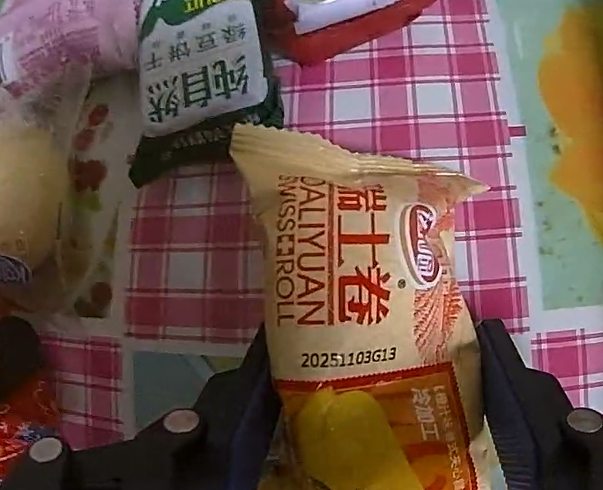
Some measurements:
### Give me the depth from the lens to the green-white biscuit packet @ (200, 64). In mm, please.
That's 134mm.

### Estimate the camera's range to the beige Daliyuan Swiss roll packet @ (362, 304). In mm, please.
That's 93mm.

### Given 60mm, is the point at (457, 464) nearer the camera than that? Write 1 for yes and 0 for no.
0

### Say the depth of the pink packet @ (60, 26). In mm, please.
About 148mm from the camera.

